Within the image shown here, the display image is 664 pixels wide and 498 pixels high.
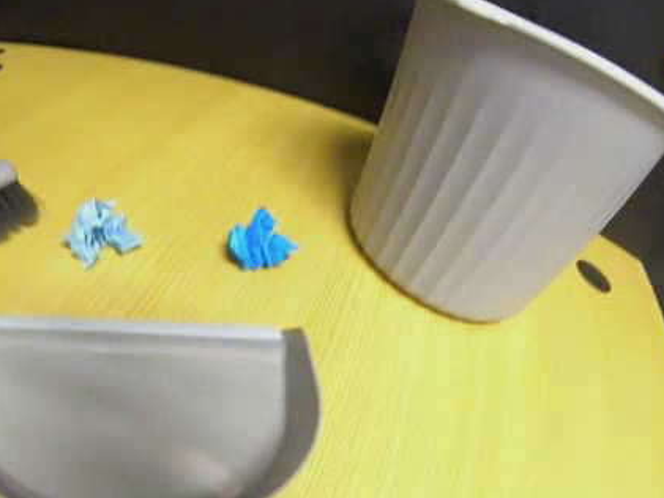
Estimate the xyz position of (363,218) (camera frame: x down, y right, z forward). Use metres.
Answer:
(-0.034, 0.031, 0.485)

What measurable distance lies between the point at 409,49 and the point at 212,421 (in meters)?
0.35

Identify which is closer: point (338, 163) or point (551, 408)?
point (551, 408)

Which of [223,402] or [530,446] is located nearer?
[223,402]

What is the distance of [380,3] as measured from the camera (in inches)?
21.89

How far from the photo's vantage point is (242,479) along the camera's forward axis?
265 mm

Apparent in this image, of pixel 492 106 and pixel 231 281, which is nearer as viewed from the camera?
pixel 492 106

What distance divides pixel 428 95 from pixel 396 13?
278 millimetres

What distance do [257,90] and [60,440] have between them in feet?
2.15

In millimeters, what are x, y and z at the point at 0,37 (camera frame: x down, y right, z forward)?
(-479, -523, 701)

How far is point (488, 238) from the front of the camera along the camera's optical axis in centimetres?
40.4

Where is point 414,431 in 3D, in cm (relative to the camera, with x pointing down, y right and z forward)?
(14.4, 6.7, 34.8)

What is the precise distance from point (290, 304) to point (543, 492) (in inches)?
10.88

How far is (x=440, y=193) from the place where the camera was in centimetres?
40.3

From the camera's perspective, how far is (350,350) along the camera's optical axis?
1.279 feet

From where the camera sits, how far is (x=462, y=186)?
38.8 centimetres

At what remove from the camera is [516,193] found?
37.0cm

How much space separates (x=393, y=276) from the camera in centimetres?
46.7

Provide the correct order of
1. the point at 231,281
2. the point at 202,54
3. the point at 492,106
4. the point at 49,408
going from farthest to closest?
1. the point at 202,54
2. the point at 231,281
3. the point at 492,106
4. the point at 49,408

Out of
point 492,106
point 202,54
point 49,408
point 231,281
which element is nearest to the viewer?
point 49,408

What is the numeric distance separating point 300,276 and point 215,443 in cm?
19.8

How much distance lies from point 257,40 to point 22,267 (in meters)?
0.48

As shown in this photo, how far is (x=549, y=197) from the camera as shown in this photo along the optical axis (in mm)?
365
